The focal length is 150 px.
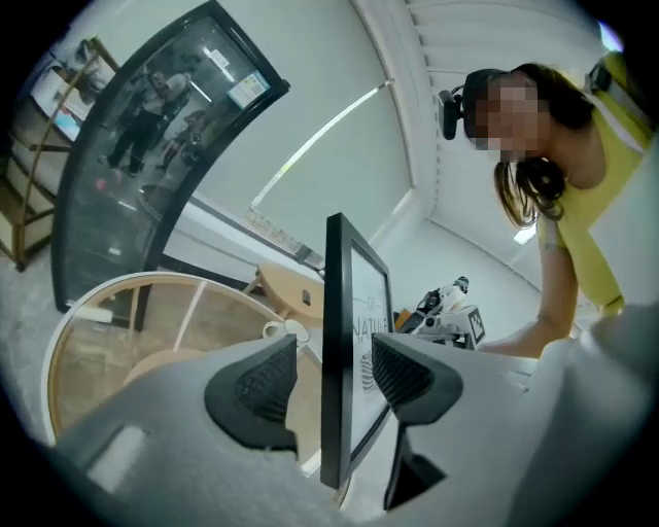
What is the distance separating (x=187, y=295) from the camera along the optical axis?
1.172 feet

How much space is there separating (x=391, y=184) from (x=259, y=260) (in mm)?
2011

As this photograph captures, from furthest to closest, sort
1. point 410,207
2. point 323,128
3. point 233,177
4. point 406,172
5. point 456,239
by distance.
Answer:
point 456,239 > point 410,207 > point 406,172 > point 323,128 > point 233,177

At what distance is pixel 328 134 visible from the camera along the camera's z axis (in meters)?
1.11

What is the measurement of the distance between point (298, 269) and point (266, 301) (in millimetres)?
472

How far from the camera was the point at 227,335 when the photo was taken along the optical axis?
1.536 feet

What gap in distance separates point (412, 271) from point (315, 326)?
2743 millimetres

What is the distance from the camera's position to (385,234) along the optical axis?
7.961 feet

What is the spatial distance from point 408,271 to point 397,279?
0.27m

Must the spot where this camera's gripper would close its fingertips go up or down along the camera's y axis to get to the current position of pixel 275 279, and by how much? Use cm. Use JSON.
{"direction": "down", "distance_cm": 5.1}

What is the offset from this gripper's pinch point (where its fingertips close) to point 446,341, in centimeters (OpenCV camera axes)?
(17.3, 7.6, 8.6)

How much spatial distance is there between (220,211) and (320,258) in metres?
1.33

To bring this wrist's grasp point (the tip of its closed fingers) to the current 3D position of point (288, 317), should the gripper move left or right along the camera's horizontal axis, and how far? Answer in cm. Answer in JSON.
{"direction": "left", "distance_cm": 21.6}

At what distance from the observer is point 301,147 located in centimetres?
105.4

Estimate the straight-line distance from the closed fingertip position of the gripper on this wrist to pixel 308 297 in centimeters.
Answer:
81.3

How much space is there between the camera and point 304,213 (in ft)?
4.71

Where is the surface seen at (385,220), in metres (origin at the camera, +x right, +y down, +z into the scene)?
(0.897, -0.646, 2.469)

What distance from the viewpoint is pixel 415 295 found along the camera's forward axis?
2.77 m

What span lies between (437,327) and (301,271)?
154.9 centimetres

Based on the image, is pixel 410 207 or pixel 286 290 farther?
pixel 410 207

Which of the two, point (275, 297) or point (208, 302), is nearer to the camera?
point (208, 302)

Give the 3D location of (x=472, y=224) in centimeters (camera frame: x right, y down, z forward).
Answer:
(273.0, -67.4, 238.0)

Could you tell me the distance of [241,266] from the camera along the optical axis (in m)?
1.08

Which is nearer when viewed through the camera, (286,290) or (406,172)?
(286,290)

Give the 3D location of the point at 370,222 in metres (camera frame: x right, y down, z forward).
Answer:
(0.567, -0.542, 2.220)

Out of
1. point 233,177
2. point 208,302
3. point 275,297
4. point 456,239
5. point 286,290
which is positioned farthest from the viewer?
point 456,239

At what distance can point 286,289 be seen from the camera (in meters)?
0.78
